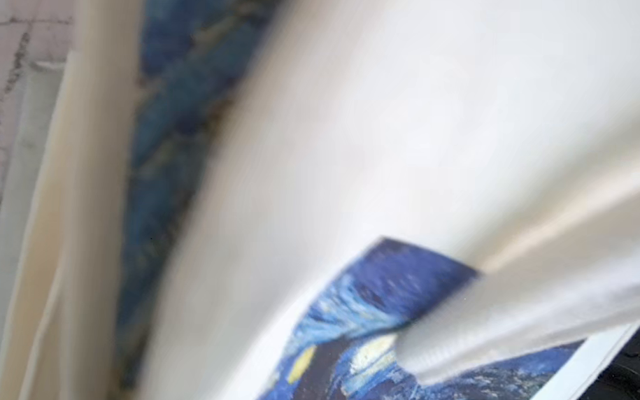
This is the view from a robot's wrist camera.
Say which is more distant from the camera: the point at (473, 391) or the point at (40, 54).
point at (473, 391)
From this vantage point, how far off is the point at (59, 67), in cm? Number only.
11.5
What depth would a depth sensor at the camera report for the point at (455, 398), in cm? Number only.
21.4
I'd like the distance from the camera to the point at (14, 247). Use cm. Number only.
13.0
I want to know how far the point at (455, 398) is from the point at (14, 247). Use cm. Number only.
17.9
